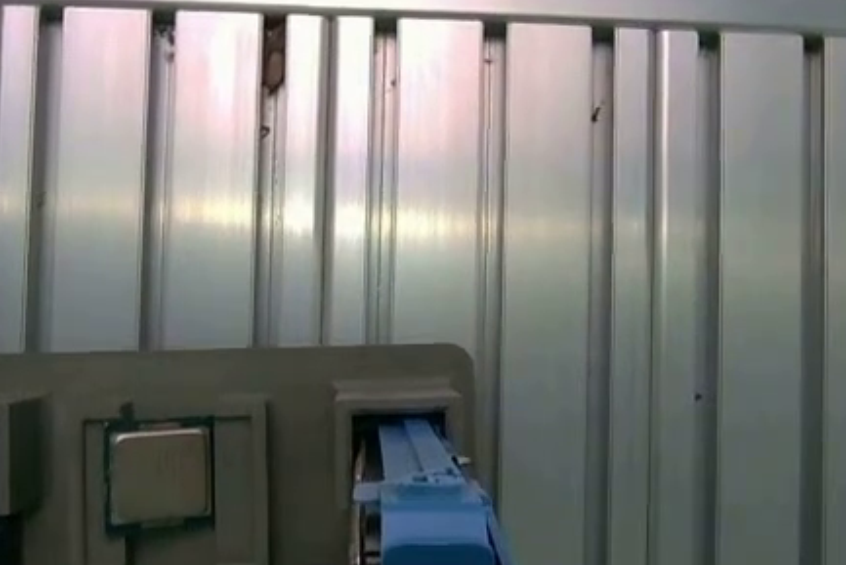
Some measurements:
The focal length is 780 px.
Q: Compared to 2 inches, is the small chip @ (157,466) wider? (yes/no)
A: No.
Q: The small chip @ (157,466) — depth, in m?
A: 0.254 meters.
